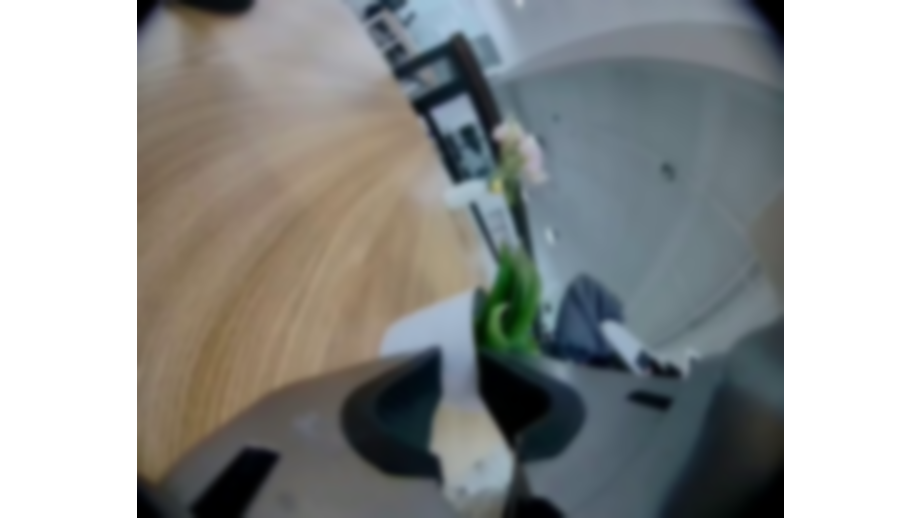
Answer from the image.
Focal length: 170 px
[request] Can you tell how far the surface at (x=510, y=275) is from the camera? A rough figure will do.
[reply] 12 cm
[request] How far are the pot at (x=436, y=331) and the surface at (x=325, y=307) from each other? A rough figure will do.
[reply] 9 cm
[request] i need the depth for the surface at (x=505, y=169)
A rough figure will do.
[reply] 42 cm
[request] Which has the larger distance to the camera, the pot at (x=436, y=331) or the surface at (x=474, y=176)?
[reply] the surface at (x=474, y=176)
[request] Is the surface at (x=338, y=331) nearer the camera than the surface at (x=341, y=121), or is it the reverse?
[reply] the surface at (x=338, y=331)
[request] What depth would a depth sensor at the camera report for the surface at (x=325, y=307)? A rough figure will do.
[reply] 11 cm
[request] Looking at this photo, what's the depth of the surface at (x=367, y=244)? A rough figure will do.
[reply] 17 cm
